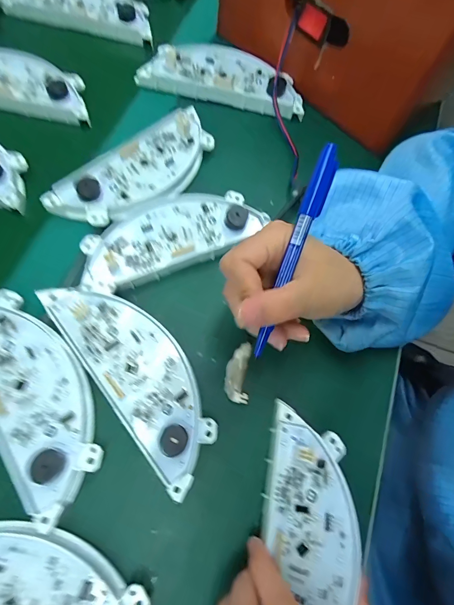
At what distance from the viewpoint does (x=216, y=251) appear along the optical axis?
308mm

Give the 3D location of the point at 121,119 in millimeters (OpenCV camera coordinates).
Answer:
(-144, -250, 461)

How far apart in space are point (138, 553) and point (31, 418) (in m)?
0.120

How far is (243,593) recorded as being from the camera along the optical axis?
0.193 meters

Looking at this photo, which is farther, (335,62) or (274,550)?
(335,62)

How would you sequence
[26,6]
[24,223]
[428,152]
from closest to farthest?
[428,152] < [24,223] < [26,6]

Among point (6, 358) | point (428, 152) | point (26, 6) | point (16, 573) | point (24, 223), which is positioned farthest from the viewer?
point (26, 6)

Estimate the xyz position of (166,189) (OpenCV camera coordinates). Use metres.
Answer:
(-0.057, -0.107, 0.320)

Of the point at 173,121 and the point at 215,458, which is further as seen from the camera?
the point at 173,121

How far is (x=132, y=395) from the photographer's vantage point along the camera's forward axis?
0.818 feet

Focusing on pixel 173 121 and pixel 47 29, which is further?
pixel 47 29

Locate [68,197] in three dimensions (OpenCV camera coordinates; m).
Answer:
(-0.141, -0.093, 0.300)

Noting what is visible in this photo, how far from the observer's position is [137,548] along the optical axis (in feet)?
0.766

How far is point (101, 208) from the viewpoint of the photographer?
30.2cm

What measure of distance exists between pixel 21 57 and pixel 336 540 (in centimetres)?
54.9

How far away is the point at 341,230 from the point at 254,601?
241mm

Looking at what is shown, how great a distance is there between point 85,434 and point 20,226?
0.224 metres

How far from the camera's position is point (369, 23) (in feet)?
0.974

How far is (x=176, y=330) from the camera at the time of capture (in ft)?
0.977

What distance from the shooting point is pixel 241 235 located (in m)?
0.312

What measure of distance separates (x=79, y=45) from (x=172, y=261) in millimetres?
345

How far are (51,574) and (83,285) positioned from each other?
19.8 centimetres

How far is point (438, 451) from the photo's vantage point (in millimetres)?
257
